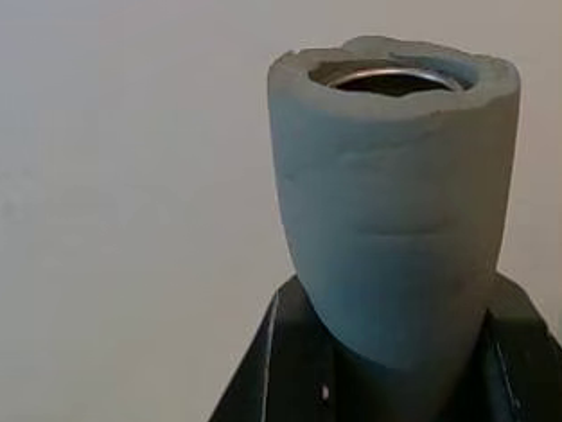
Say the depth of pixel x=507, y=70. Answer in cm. 7.6 cm
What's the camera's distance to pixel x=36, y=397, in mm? 652 mm
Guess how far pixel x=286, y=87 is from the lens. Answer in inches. 2.7 in
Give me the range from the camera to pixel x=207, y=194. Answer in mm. 531 mm
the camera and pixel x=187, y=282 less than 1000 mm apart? yes
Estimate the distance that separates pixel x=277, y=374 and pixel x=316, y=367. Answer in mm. 4 mm
